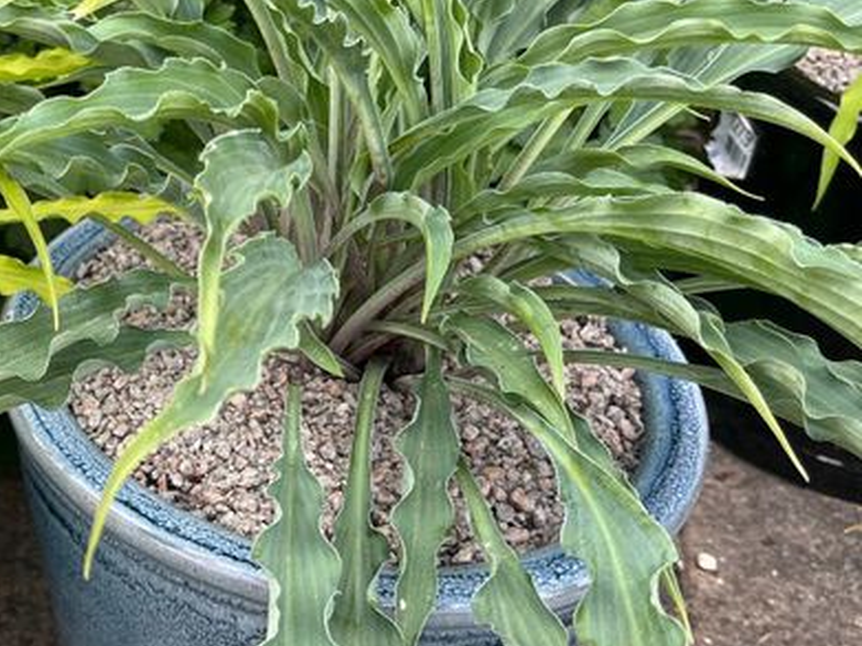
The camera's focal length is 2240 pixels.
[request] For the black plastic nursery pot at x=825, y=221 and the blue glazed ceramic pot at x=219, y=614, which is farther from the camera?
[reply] The black plastic nursery pot.
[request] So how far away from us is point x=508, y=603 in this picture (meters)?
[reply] About 0.868 m.
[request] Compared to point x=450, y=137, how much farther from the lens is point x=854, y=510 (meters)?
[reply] About 0.425 m.
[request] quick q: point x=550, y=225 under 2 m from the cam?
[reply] Yep.
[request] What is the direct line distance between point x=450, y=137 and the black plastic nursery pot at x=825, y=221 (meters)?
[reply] About 0.466 m.
